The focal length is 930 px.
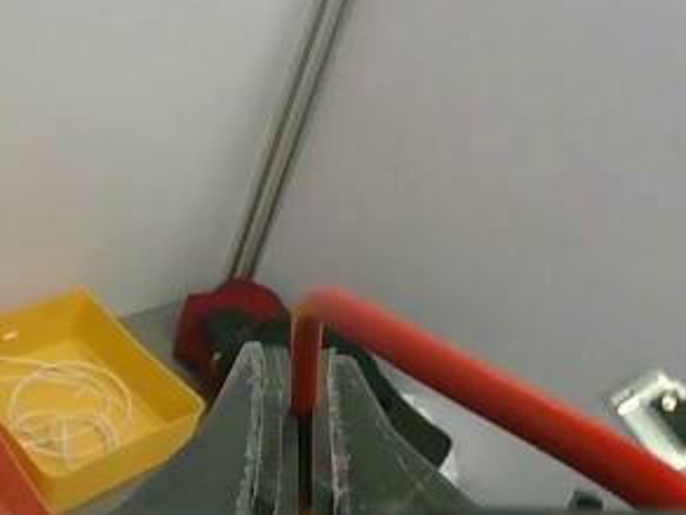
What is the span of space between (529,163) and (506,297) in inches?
5.29

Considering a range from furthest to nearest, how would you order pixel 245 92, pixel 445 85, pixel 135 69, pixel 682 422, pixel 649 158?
1. pixel 245 92
2. pixel 445 85
3. pixel 135 69
4. pixel 649 158
5. pixel 682 422

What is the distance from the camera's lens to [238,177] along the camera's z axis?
104.5cm

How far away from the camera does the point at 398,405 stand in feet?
2.899

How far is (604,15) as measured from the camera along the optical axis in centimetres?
79.4

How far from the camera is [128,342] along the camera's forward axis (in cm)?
93.5

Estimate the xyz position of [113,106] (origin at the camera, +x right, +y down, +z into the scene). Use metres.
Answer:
(-0.213, -0.139, 0.849)

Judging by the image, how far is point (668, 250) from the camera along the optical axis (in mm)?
795

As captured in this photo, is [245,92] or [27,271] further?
[245,92]

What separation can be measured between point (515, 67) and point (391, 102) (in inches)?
5.83

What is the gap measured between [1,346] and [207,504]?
0.885 metres

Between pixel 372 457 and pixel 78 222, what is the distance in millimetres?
855

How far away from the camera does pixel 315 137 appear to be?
1029 mm

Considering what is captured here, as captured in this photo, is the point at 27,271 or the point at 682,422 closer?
the point at 682,422

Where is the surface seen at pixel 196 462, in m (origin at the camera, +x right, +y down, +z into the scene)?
(-0.015, 0.020, 0.092)

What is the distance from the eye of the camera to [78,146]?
2.779 ft

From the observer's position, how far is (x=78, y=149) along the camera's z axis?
2.785 feet
